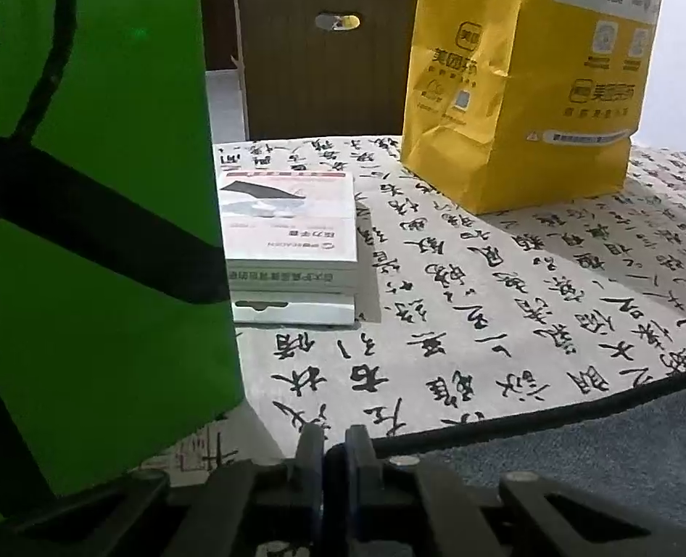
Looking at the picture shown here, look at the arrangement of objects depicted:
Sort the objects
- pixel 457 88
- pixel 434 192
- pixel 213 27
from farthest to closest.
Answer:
pixel 213 27
pixel 434 192
pixel 457 88

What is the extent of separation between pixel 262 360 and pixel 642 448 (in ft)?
0.56

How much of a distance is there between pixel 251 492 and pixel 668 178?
0.56m

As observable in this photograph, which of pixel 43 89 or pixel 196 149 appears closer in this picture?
pixel 43 89

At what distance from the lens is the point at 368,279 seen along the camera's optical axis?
0.30 metres

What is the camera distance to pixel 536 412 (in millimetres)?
213

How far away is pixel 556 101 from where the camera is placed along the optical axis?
329 millimetres

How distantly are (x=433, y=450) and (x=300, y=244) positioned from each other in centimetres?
13.4

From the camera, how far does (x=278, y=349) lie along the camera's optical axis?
0.25m

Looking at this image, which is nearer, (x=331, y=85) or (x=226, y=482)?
(x=226, y=482)

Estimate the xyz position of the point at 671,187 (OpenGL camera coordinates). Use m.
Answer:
(0.333, 0.096, -0.472)

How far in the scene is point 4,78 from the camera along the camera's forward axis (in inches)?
4.21

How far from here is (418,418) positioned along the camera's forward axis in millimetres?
216

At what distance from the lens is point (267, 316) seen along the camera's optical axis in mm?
265

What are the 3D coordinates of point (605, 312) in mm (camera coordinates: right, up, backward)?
(150, -18, -284)

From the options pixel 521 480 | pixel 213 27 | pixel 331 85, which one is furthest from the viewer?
pixel 213 27

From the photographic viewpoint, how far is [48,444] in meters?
0.15

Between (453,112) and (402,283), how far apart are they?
0.507 ft

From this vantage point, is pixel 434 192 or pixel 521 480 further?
pixel 434 192

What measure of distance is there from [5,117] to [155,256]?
0.07 meters

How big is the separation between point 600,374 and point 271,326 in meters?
0.16

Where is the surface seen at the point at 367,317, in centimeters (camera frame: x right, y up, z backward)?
(1.2, -1.9, -27.3)

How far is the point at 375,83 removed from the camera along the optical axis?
40.86 inches
